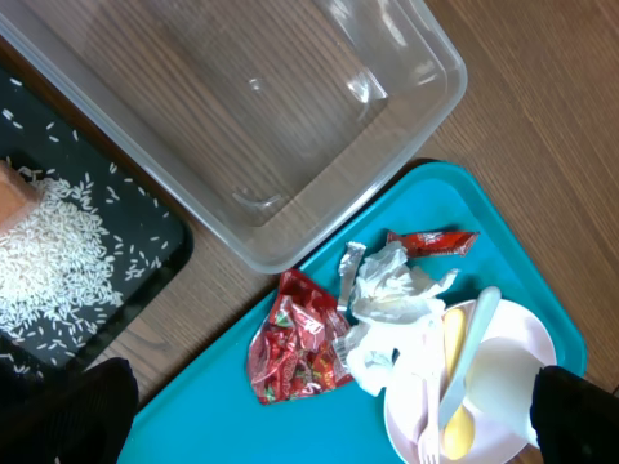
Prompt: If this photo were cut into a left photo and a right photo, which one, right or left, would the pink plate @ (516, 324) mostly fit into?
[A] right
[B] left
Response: [A] right

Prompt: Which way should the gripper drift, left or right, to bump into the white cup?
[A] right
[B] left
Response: [A] right

